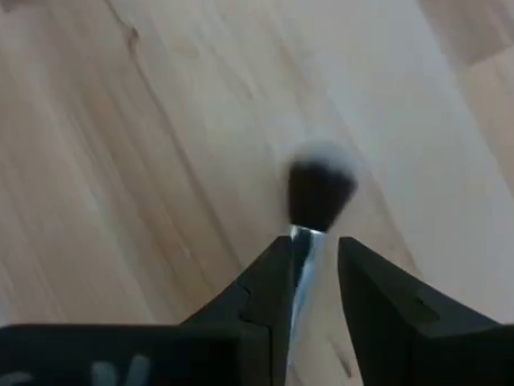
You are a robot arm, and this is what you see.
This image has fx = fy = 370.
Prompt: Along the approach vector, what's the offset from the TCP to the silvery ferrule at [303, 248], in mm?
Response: About 12 millimeters.

